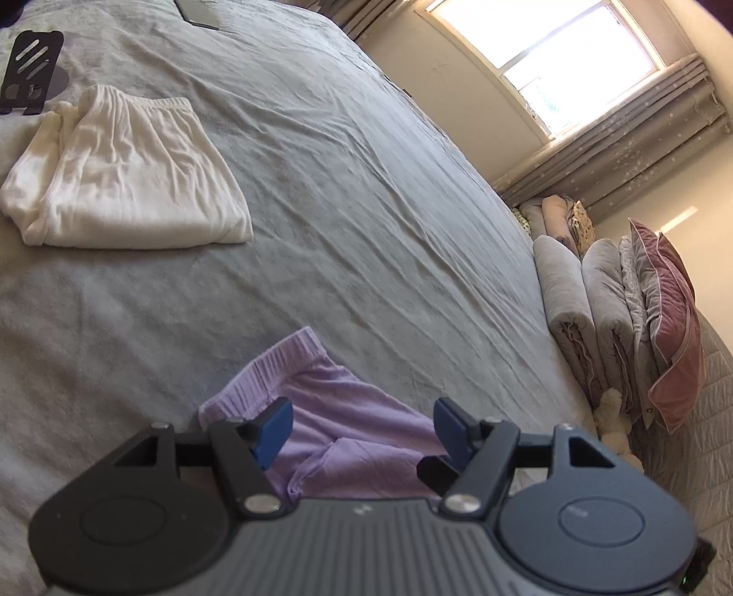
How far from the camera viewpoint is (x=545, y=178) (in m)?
2.038

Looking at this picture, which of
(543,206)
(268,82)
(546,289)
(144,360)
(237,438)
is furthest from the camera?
(543,206)

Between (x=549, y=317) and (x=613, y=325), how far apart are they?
0.663 ft

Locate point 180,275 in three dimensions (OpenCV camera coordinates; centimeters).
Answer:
(-12.2, -3.1, 20.4)

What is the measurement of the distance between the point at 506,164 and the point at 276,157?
2.377 m

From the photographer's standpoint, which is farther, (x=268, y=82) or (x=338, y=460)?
(x=268, y=82)

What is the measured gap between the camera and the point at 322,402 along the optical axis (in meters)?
0.228

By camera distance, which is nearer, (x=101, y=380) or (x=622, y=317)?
(x=101, y=380)

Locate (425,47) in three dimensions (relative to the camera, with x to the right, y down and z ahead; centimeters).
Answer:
(44.4, -193.3, 180.6)

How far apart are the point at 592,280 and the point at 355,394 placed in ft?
3.540

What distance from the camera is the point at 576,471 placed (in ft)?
0.206

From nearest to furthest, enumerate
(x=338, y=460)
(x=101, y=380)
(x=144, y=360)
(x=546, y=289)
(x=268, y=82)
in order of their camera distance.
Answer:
(x=101, y=380), (x=144, y=360), (x=338, y=460), (x=268, y=82), (x=546, y=289)

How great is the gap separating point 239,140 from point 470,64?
2.371m

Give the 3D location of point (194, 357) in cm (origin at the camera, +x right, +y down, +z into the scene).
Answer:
(-10.0, 2.1, 18.6)

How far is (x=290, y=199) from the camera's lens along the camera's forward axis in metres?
0.333

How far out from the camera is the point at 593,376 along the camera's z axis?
2.890 feet

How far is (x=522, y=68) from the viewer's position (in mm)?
1783

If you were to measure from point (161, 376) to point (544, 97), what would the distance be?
2831 millimetres

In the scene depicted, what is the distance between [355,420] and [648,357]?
3.096 feet

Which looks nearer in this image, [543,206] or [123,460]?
[123,460]

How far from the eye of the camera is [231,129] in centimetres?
32.2

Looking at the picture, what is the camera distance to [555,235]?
1724 mm

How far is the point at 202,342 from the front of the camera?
0.195 meters
